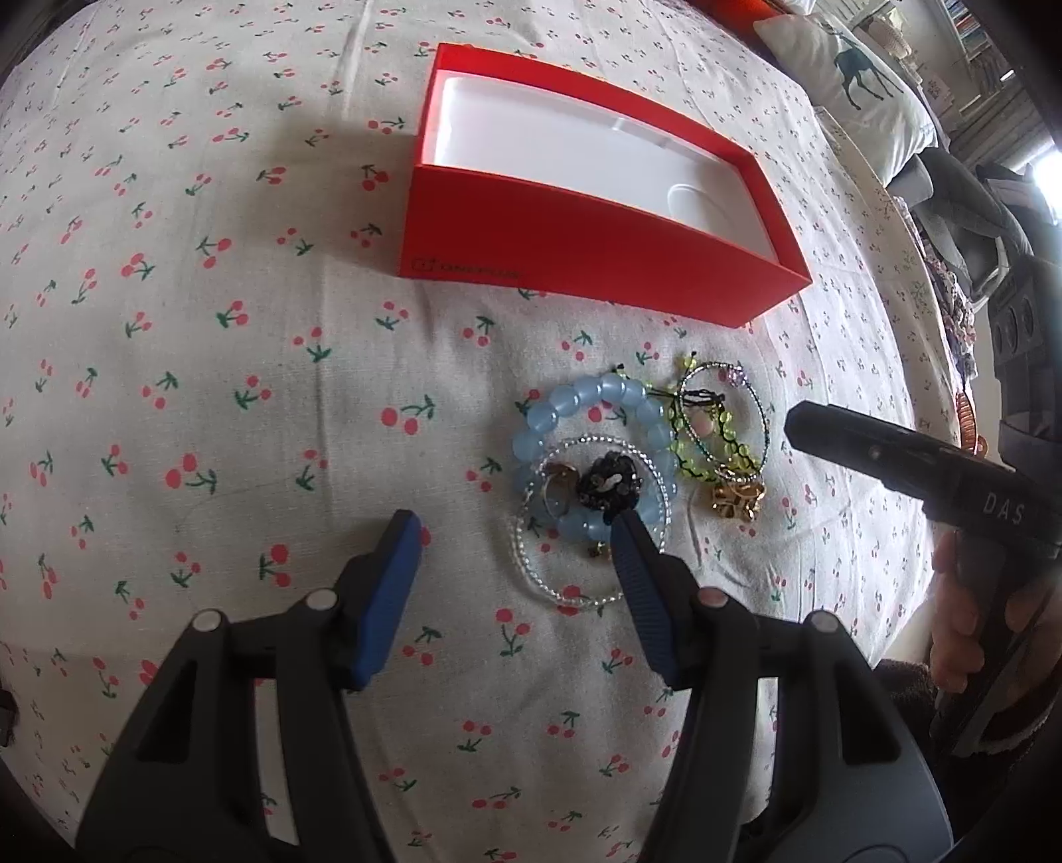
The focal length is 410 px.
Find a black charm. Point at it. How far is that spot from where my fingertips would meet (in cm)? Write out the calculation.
Where the fingertips would meet: at (513, 524), depth ≈ 13.1 cm
Black charm: at (610, 486), depth ≈ 14.2 cm
Forward = object depth − fingertip depth = 14.2 − 13.1 = 1.1 cm
Right of the fingertips ≈ 3.5 cm
Down from the fingertips ≈ -1.0 cm
Total distance = √(forward² + right² + down²) = √(1.1² + 3.5² + (-1.0)²) = 3.8 cm
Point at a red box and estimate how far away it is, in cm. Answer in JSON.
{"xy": [506, 124], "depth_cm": 13.7}
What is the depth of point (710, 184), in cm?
17.0
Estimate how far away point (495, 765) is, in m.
0.10
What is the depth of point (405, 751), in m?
0.10
